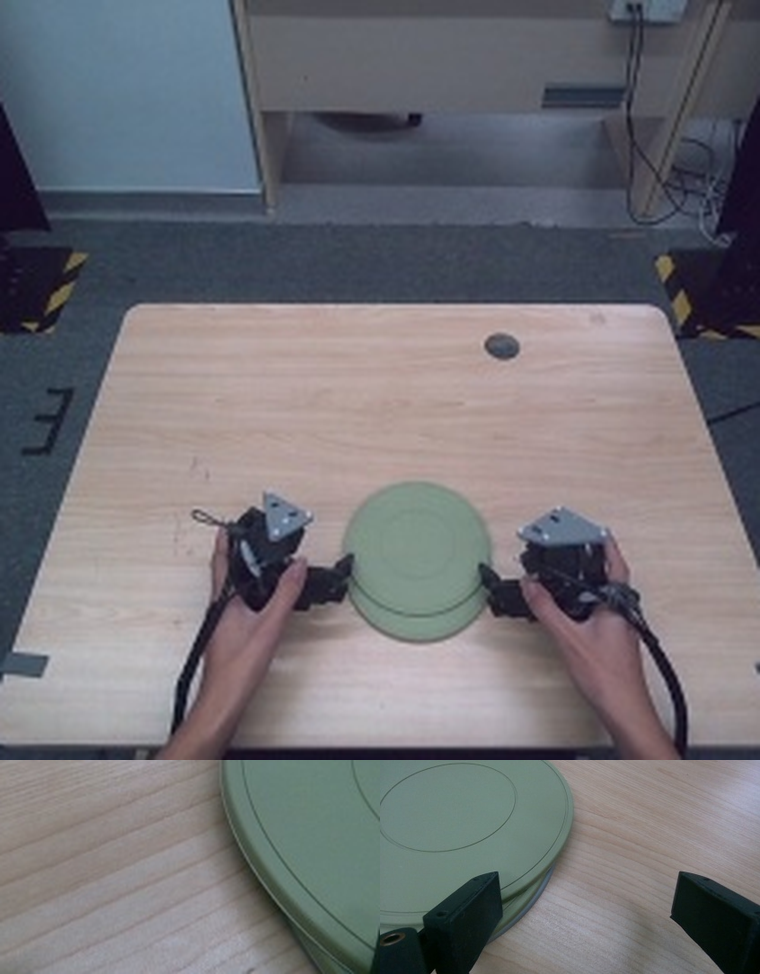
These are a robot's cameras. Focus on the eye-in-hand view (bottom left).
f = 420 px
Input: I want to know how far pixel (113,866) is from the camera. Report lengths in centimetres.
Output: 12.6
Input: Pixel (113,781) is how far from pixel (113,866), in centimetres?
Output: 3.5
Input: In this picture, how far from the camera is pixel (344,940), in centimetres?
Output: 9.9
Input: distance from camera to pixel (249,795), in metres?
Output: 0.120
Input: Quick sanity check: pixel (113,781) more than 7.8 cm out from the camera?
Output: yes
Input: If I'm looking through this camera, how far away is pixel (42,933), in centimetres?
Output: 11.0
